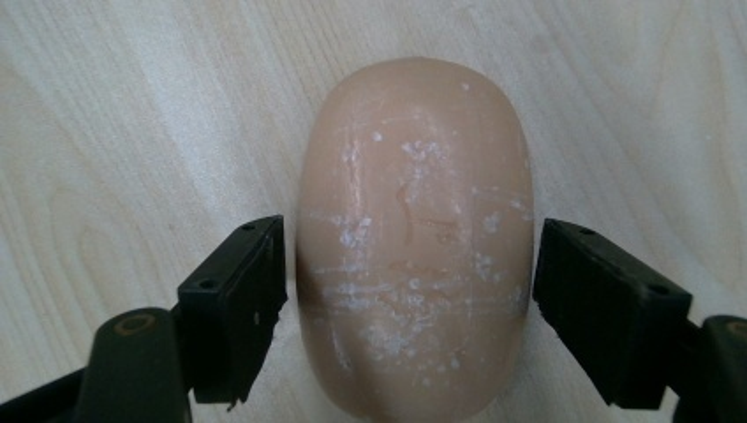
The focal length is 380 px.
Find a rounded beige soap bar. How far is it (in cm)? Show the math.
Pixel: (413, 247)
Endpoints: (298, 239), (531, 239)
Size in the image = 531 - 298 = 233 px
Physical size ≈ 4.8 cm
Depth = focal length · physical size / size in the image = 380 · 4.8 / 233 = 7.8 cm
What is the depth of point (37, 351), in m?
0.113
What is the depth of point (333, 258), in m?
0.075
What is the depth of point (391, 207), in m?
0.073
